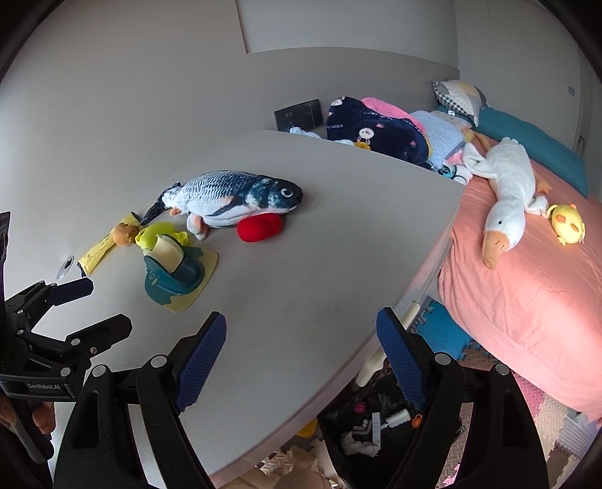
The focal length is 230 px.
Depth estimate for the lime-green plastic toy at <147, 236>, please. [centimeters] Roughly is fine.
Roughly 23 centimeters.
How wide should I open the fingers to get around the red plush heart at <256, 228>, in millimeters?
About 25 millimeters across.
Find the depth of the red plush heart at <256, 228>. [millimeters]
The red plush heart at <256, 228> sits about 223 millimeters away.
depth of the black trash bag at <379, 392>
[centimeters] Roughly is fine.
Around 67 centimeters.
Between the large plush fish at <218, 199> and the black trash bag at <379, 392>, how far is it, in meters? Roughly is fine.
Close to 0.79 meters.
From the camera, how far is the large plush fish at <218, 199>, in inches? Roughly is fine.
Its depth is about 9 inches.
